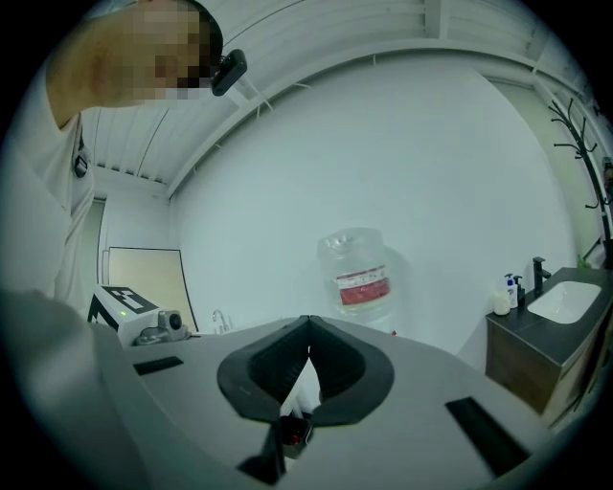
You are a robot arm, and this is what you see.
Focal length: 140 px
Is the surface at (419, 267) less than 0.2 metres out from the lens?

nope

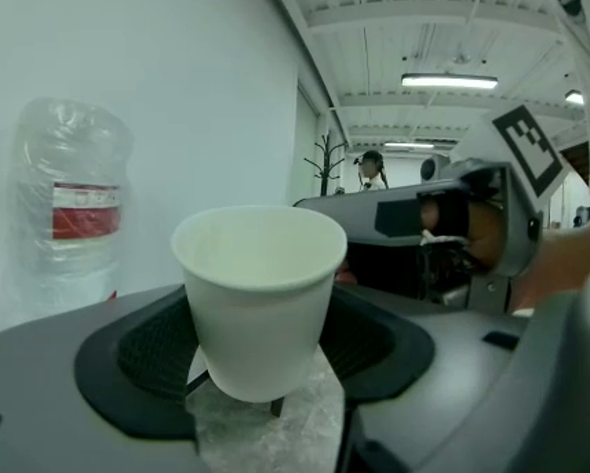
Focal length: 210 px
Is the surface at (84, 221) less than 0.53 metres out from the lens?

yep

